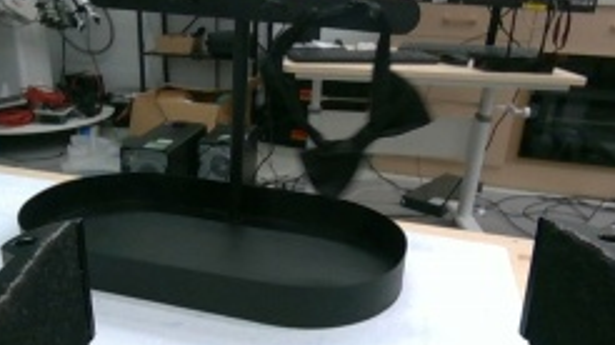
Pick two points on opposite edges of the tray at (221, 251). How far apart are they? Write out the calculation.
Real size ≈ 28.3 cm
Edge pixels: (17, 220), (401, 275)
Apparent size = √((401 − 17)² + (275 − 220)²) = 388 px
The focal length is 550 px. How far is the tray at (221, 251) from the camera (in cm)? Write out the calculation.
Depth = focal length × real size / apparent size = 550 × 28.3 / 388 = 40.1 cm
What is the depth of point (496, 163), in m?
2.44
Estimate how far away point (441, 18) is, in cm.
229.7
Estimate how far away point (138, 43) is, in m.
3.10
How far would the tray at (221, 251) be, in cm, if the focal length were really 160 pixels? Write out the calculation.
Depth = focal length × real size / apparent size = 160 × 28.3 / 388 = 11.7 cm
